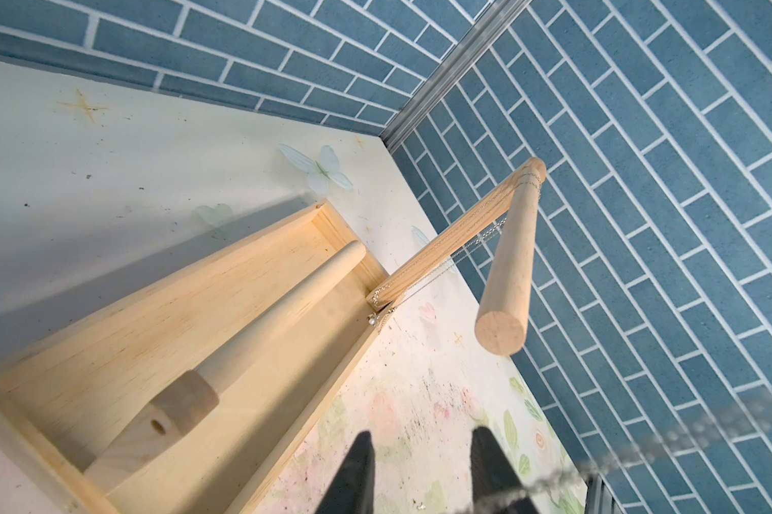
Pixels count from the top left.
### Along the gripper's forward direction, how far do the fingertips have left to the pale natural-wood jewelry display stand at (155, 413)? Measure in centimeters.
1.7cm.

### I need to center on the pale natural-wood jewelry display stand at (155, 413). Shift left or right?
Left.

